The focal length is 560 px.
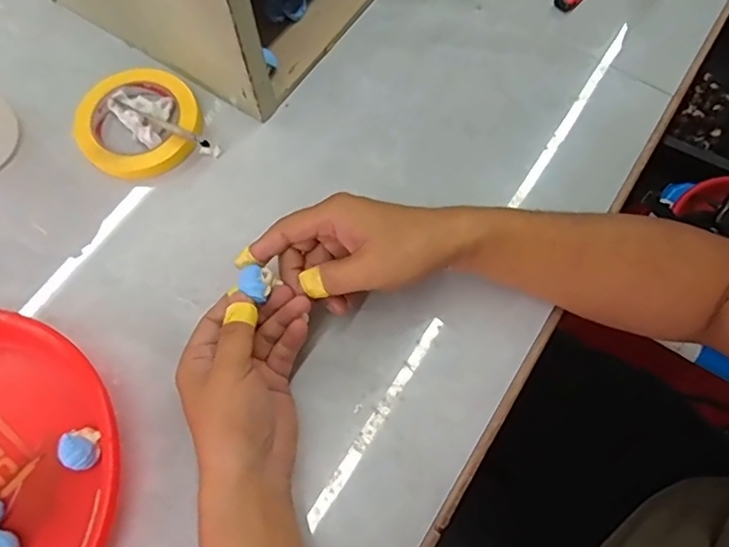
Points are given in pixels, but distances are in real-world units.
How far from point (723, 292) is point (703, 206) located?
0.428 meters

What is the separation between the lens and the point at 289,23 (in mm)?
553

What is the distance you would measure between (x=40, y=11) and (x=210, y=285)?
0.355 metres

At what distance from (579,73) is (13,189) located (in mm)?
557

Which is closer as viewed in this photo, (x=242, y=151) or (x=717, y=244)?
(x=717, y=244)

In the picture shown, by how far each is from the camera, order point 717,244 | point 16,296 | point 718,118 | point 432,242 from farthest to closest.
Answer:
point 718,118 → point 16,296 → point 717,244 → point 432,242

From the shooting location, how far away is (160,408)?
437 mm

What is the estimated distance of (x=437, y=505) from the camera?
41.8 cm

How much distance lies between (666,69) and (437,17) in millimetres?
234

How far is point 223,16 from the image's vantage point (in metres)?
0.413

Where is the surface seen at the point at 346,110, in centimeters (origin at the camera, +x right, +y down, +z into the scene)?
(-1.7, -15.7, 53.6)

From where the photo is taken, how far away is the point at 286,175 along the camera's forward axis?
50.5 cm

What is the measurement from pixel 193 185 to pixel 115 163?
0.071m

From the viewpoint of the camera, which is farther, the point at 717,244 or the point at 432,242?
the point at 717,244

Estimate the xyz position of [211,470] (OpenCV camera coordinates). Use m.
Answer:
(-0.095, 0.123, 0.350)

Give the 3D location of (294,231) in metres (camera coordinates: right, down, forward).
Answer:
(-0.049, -0.030, 0.392)

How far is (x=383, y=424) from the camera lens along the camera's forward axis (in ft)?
1.405

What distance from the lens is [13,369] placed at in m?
0.444

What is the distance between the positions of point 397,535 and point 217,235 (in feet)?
0.930

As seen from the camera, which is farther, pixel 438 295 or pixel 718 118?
pixel 718 118

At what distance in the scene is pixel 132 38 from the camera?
0.544m

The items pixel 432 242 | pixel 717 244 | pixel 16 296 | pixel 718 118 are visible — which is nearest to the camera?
pixel 432 242

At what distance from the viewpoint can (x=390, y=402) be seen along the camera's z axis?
1.423ft
